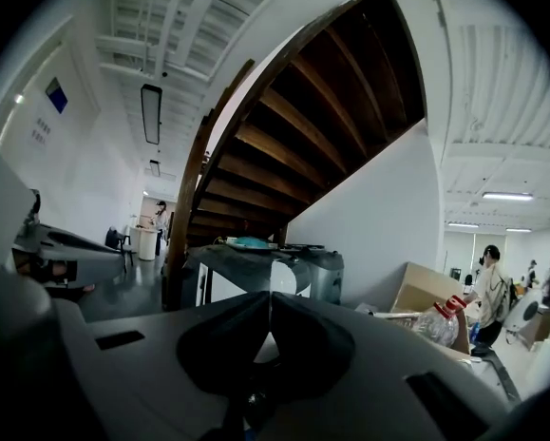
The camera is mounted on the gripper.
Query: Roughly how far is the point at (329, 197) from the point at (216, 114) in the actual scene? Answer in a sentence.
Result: As the crow flies, the point at (329, 197) to the point at (216, 114) is 4.7 ft.
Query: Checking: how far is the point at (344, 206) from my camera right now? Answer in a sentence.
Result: From the lens, the point at (344, 206) is about 4.8 ft away.
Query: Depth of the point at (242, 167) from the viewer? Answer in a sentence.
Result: From the viewpoint of this photo, the point at (242, 167) is 3.7 ft away.
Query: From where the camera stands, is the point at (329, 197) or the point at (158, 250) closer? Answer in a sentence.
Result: Comparing the point at (329, 197) with the point at (158, 250), the nearer to the camera is the point at (329, 197).
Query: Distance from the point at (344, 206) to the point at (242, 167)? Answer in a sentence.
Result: The estimated distance from the point at (344, 206) to the point at (242, 167) is 3.7 ft.
